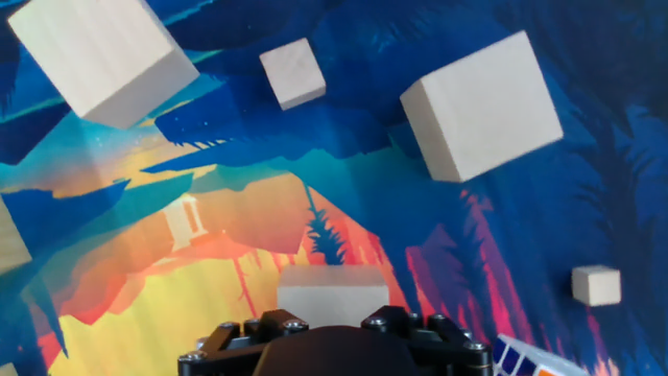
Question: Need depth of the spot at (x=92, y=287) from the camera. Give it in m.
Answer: 0.30 m

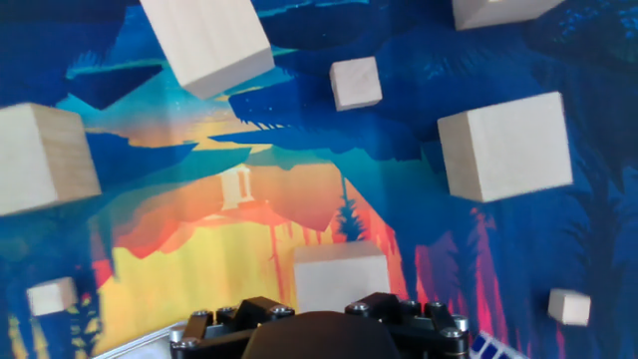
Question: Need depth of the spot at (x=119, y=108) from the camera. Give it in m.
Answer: 0.33 m

